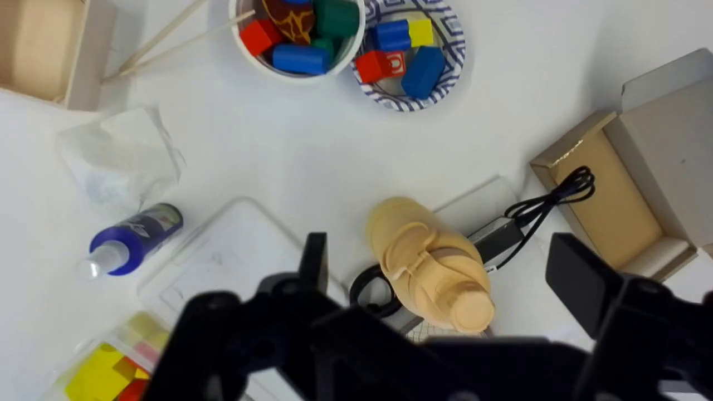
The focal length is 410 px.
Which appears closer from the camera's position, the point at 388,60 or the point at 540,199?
the point at 388,60

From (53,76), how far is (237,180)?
25.0 centimetres

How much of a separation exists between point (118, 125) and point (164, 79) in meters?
0.080

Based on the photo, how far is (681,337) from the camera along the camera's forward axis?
0.368 feet

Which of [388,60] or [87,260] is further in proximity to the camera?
[388,60]

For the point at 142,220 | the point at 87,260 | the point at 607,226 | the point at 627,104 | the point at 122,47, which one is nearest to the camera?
the point at 87,260

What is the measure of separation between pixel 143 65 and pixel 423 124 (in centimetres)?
36.7

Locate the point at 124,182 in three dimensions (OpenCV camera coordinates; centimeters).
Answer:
(-29.3, -2.4, 51.0)

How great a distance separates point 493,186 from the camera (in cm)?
58.4

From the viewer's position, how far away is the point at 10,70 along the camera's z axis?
49.4 centimetres

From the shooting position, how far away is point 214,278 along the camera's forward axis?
22.17 inches

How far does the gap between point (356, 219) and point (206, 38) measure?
0.996ft

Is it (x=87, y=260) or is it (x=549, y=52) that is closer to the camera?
(x=87, y=260)

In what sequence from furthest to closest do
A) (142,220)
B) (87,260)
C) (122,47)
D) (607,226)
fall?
(607,226)
(122,47)
(142,220)
(87,260)

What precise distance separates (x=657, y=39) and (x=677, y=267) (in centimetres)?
32.5

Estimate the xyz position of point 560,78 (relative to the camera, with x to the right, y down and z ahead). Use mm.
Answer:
(284, -174, 577)

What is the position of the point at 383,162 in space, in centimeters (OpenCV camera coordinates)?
(3.3, -5.4, 56.8)

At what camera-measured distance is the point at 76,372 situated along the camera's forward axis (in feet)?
1.824

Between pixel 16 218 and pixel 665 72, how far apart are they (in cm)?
83.7

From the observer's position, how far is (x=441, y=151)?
57.5cm

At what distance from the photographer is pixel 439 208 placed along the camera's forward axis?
588 mm

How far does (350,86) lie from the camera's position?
54.6 centimetres

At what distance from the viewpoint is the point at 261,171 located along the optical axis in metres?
0.552
